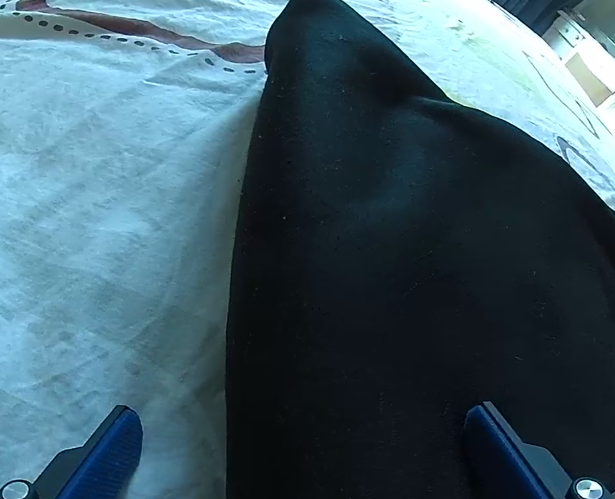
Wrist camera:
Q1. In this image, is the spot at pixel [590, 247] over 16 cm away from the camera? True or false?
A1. true

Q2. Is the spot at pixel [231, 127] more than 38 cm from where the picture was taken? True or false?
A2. false

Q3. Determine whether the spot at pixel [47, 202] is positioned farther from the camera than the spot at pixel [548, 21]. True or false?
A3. false

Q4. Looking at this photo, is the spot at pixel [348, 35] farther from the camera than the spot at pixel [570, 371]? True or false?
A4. true

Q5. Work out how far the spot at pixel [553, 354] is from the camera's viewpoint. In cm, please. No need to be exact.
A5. roughly 14 cm

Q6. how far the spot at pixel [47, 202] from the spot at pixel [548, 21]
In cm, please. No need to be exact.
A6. roughly 346 cm

